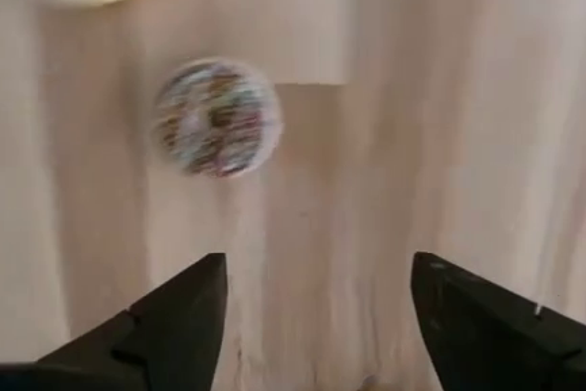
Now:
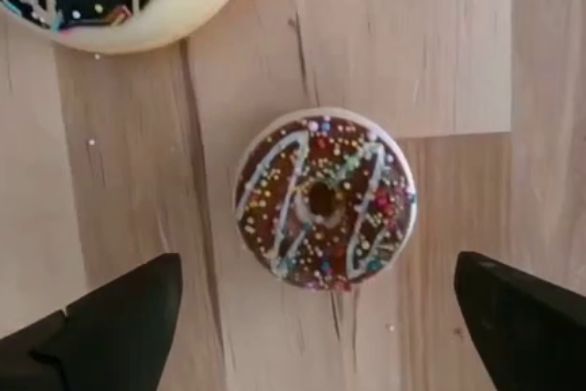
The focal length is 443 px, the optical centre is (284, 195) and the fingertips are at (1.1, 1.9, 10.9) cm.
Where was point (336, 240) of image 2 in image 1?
[218, 144]
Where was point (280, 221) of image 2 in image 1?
[183, 130]
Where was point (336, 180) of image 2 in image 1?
[222, 105]
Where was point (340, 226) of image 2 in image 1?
[222, 136]
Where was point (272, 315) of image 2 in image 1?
[180, 201]
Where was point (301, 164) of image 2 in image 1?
[200, 93]
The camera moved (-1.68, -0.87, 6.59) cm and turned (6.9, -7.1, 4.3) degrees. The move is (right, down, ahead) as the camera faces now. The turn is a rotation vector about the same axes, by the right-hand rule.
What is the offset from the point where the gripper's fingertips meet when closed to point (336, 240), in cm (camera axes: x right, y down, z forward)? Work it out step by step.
Match in image 1: (218, 144)
Lens distortion: small
Without the rotation = (218, 144) rotated by (-6.9, 7.1, -4.3) degrees = (272, 201)
Disparity in x = 272 - 336 = -64 px
Pixels from centre = 272 - 284 = -12 px
Depth = (focal length × move right - pixels from centre × move ahead) / disparity = (443 × (-1.68) - (-12) × 6.59) / (-64) = (-744.24 - (-79.08)) / (-64) = -665.16 / (-64) = 10.4 cm
Right of the camera = (x - centre x) × depth / focal length = (336 - 284) × 10.4 / 443 = 1.2 cm
Down from the camera = (y - centre y) × depth / focal length = (240 - 195) × 10.4 / 443 = 1.1 cm
From the fingertips = (right, down, depth) - fingertips = (1.2, 1.1, 10.4) - (1.1, 1.9, 10.9) = (0.1, -0.8, -0.5) cm
Is that point where the fingertips would close? yes
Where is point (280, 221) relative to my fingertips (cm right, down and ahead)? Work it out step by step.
Match in image 1: (183, 130)
Lens distortion: small
Without the rotation = (183, 130) rotated by (-6.9, 7.1, -4.3) degrees = (238, 190)
Disparity in x = 238 - 280 = -42 px
Pixels from centre = 238 - 284 = -46 px
Depth = (focal length × move right - pixels from centre × move ahead) / disparity = (443 × (-1.68) - (-46) × 6.59) / (-42) = (-744.24 - (-303.14)) / (-42) = -441.1 / (-42) = 10.5 cm
Right of the camera = (x - centre x) × depth / focal length = (280 - 284) × 10.5 / 443 = -0.1 cm
Down from the camera = (y - centre y) × depth / focal length = (221 - 195) × 10.5 / 443 = 0.6 cm
From the fingertips = (right, down, depth) - fingertips = (-0.1, 0.6, 10.5) - (1.1, 1.9, 10.9) = (-1.2, -1.3, -0.4) cm
Is that point where the fingertips would close? maybe
